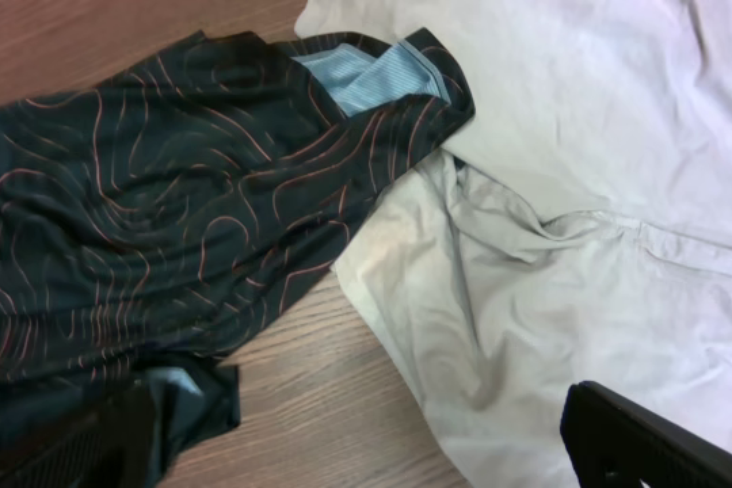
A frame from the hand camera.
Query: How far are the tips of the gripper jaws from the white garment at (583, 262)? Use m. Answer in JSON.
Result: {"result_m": 0.274}
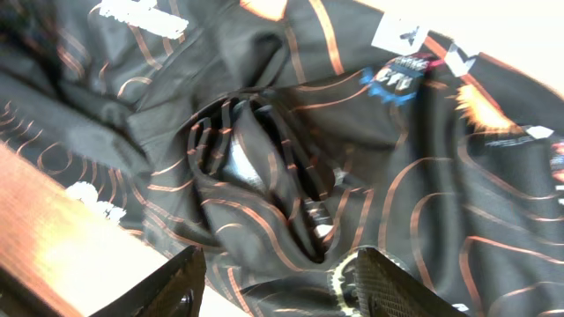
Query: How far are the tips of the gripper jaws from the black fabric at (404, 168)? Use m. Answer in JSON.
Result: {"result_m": 0.093}
